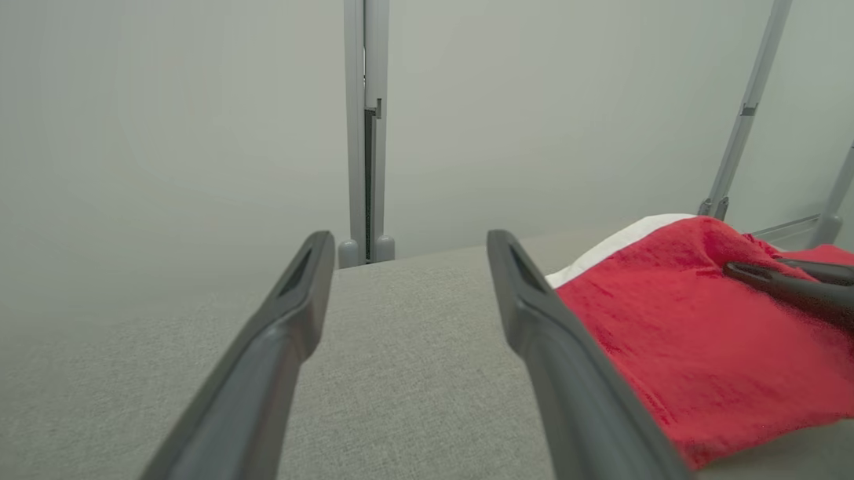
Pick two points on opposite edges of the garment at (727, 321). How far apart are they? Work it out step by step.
Physical size ≈ 15.9 cm
Edges: (694, 217), (766, 441)
Size in pixels = √((766 − 694)² + (441 − 217)²) = 235 px
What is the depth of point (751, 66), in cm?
95.7
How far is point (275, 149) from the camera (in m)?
0.631
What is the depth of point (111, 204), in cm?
56.9
